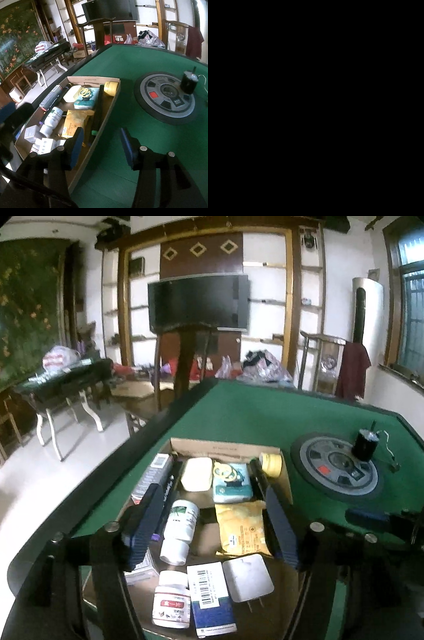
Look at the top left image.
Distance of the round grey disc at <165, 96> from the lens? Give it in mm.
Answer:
The depth is 233 millimeters.
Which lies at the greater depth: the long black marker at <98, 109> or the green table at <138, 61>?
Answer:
Looks like the green table.
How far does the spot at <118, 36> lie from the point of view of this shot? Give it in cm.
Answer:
Its depth is about 184.3 centimeters.
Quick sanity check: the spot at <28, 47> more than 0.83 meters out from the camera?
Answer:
yes
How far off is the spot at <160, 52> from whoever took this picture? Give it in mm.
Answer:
The spot at <160, 52> sits about 437 millimeters away.
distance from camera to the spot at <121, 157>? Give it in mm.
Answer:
Around 160 millimeters.
